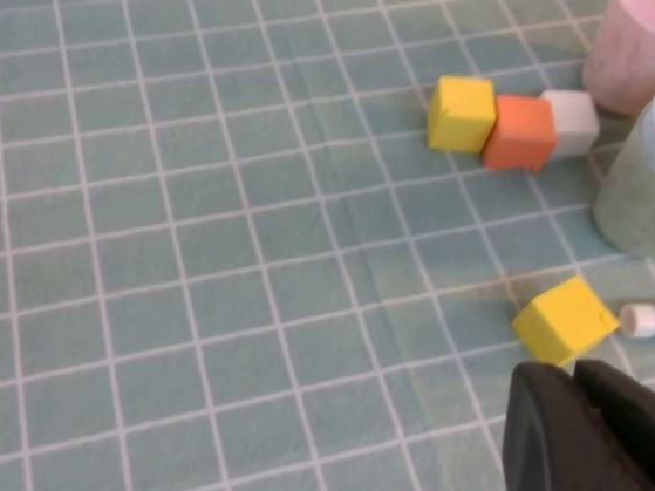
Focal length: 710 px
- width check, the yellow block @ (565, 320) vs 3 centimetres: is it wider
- Yep
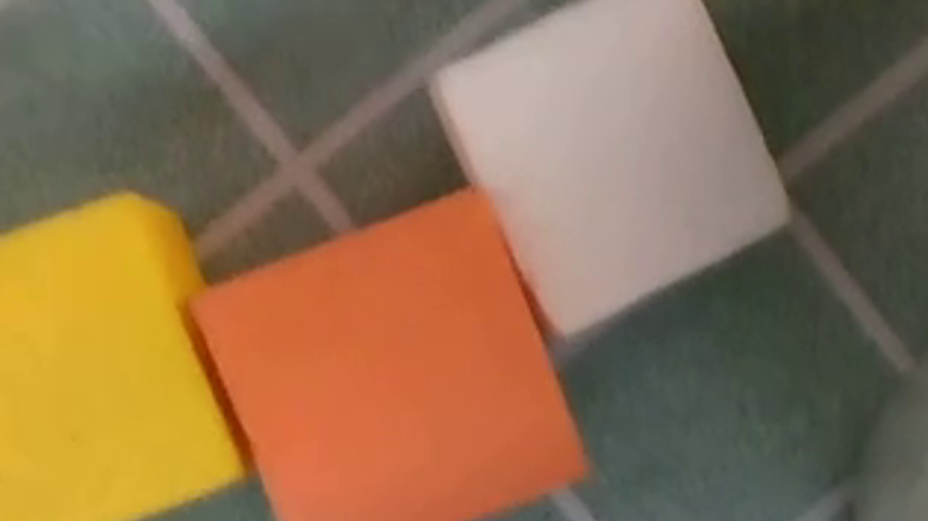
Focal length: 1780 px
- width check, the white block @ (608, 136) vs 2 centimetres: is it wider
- Yep
